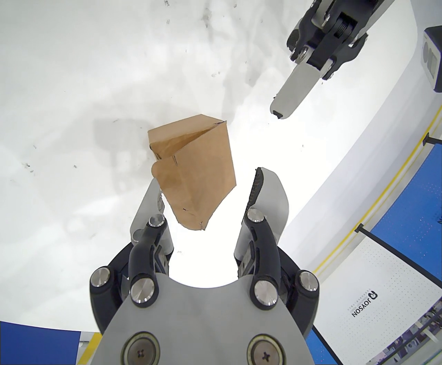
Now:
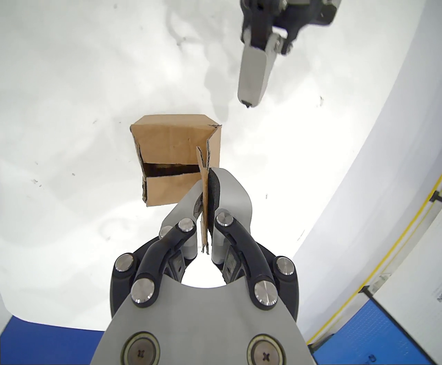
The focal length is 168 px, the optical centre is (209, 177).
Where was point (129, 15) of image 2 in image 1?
[178, 36]
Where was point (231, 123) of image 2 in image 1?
[236, 149]
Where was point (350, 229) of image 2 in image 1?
[291, 244]
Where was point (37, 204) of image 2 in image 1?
[21, 190]
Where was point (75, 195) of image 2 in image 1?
[69, 187]
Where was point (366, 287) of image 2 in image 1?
hidden
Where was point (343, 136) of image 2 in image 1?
[311, 175]
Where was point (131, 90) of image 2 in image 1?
[160, 101]
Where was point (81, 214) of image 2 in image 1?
[69, 207]
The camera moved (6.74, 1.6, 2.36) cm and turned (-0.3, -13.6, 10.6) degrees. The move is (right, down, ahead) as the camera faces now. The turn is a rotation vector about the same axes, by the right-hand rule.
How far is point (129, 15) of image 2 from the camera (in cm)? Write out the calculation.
Same point in image 1: (178, 36)
Lens distortion: too large to triangulate
Depth ~ 17.6 cm
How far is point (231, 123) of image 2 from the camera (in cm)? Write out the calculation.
Same point in image 1: (236, 149)
Lens distortion: small
With the camera's turn undone = (236, 149) rotated by (0.3, 13.6, -10.6) degrees = (273, 138)
Shift in x = 273 - 231 = 42 px
Pixels from centre = 273 - 209 = 64 px
Depth = (focal length * move right - pixels from centre * move ahead) / shift = (168 * 6.74 - 64 * 2.36) / 42 = (1132.32 - 151.04) / 42 = 981.28 / 42 = 23.4 cm
